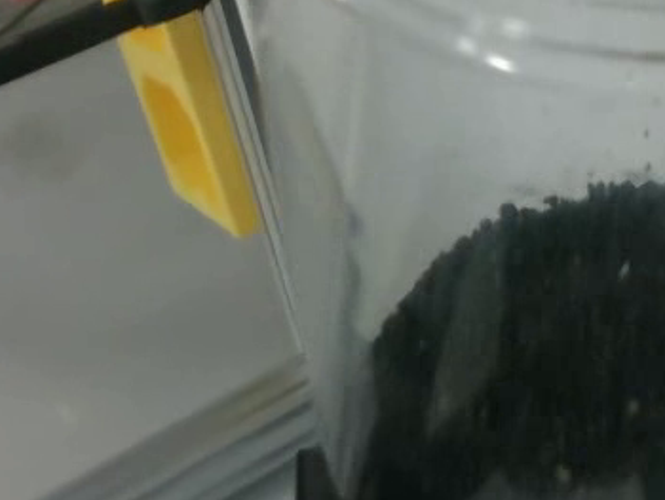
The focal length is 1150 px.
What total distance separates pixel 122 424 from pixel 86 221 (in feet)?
1.38

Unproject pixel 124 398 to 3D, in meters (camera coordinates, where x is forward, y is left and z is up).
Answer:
(1.168, 0.213, -0.152)

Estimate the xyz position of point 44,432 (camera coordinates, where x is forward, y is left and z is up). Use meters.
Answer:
(1.148, 0.289, -0.184)

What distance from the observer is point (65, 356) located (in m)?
1.25

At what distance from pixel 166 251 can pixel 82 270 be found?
0.10 metres

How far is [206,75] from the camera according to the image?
895 millimetres

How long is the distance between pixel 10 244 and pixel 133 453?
57.5cm

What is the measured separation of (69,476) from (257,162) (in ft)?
1.27

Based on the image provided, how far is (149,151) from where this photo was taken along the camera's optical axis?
159.7cm

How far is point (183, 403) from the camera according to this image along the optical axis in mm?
1141

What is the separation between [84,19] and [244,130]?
0.19m

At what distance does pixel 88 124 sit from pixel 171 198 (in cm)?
30.1

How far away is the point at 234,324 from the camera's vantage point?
1.23 metres

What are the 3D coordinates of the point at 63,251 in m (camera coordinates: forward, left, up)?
(1.431, 0.335, -0.002)

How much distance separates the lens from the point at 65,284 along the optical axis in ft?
4.49

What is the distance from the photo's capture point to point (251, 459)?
3.253 ft

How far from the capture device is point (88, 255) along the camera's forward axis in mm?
1409

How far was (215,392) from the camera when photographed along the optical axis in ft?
3.75
